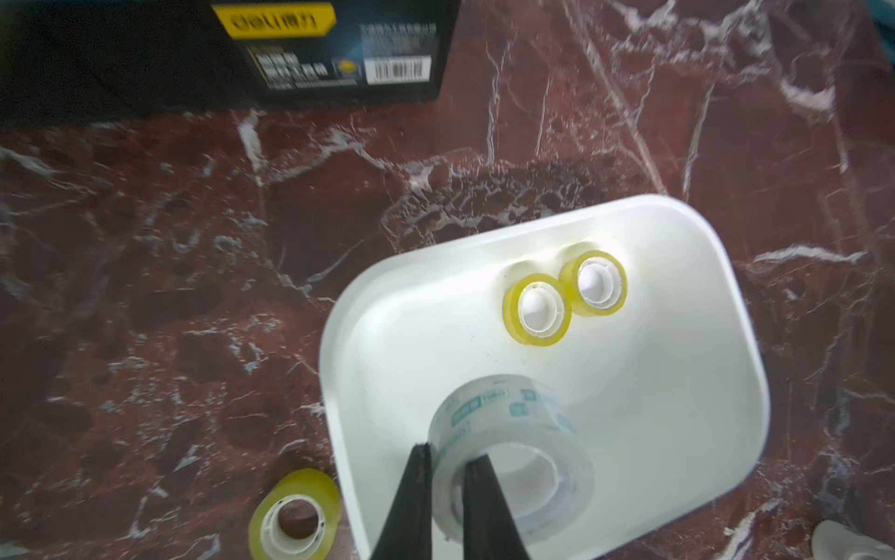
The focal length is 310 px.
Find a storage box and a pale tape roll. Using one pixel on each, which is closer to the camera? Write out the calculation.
Storage box: at (678, 388), depth ≈ 23.6 cm
Pale tape roll: at (513, 426), depth ≈ 8.0 cm
Comparison: 8.0 < 23.6
Closer: pale tape roll
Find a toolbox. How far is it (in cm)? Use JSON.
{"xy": [121, 59], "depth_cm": 16.2}
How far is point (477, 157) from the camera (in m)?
0.248
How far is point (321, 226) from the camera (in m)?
0.222
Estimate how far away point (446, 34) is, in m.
0.182
